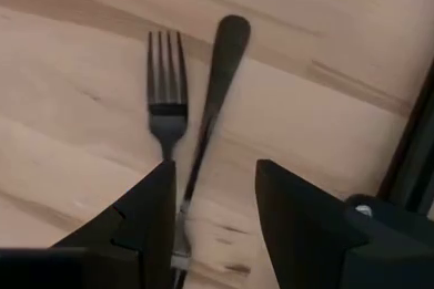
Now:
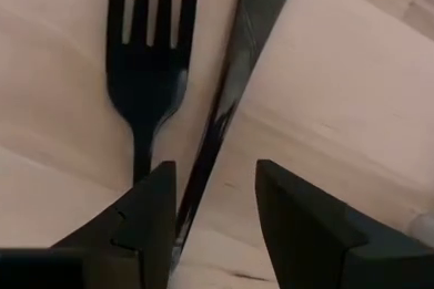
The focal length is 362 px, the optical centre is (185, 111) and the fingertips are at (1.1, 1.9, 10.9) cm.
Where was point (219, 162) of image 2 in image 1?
[207, 161]
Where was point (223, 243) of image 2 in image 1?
[214, 207]
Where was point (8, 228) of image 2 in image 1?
[102, 198]
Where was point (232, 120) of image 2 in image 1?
[212, 139]
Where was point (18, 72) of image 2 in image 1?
[109, 121]
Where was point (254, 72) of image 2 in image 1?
[220, 113]
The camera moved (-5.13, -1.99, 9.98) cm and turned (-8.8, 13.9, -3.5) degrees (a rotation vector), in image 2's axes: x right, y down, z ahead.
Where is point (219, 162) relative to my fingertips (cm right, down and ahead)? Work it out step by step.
Same point in image 1: (207, 161)
Lens distortion: small
With the camera's turn undone = (207, 161) rotated by (8.8, -13.9, 3.5) degrees = (117, 104)
Parallax in x = 117 - 219 = -102 px
Pixels from centre = 117 - 185 = -68 px
Depth = (focal length * move right - pixels from centre * move ahead) / parallax = (362 * (-5.13) - (-68) * 9.98) / (-102) = (-1857.06 - (-678.64)) / (-102) = -1178.42 / (-102) = 11.6 cm
Right of the camera = (x - centre x) * depth / focal length = (219 - 185) * 11.6 / 362 = 1.1 cm
Down from the camera = (y - centre y) * depth / focal length = (162 - 111) * 11.6 / 362 = 1.6 cm
Offset = (right, down, depth) - fingertips = (1.1, 1.6, 11.6) - (1.1, 1.9, 10.9) = (0.0, -0.3, 0.7) cm
Would closing now pinch that exact spot? maybe
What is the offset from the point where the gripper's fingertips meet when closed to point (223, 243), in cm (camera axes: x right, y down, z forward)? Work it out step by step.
Same point in image 1: (214, 207)
Lens distortion: small
With the camera's turn undone = (214, 207) rotated by (8.8, -13.9, 3.5) degrees = (122, 149)
Parallax in x = 122 - 223 = -101 px
Pixels from centre = 122 - 185 = -63 px
Depth = (focal length * move right - pixels from centre * move ahead) / parallax = (362 * (-5.13) - (-63) * 9.98) / (-101) = (-1857.06 - (-628.74)) / (-101) = -1228.32 / (-101) = 12.2 cm
Right of the camera = (x - centre x) * depth / focal length = (223 - 185) * 12.2 / 362 = 1.3 cm
Down from the camera = (y - centre y) * depth / focal length = (243 - 111) * 12.2 / 362 = 4.4 cm
Offset = (right, down, depth) - fingertips = (1.3, 4.4, 12.2) - (1.1, 1.9, 10.9) = (0.2, 2.5, 1.3) cm
Would closing now pinch that exact spot? no
